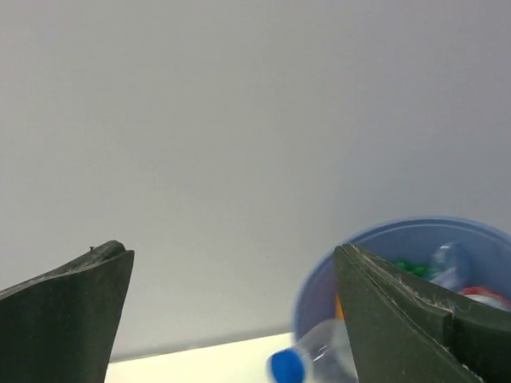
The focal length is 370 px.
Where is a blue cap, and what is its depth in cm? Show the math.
Position in the image: (285, 360)
Edges: (271, 372), (303, 364)
Apparent size = sqrt((303 - 271)^2 + (372 - 364)^2) = 33 px
True size: about 2.7 cm
Distance from the camera = focal length * true size / apparent size = 370 * 2.7 / 33 = 30.3 cm
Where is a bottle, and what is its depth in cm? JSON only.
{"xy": [325, 354], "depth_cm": 33.3}
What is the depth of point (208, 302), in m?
0.76
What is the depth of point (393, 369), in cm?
9.5
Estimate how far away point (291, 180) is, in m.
0.56
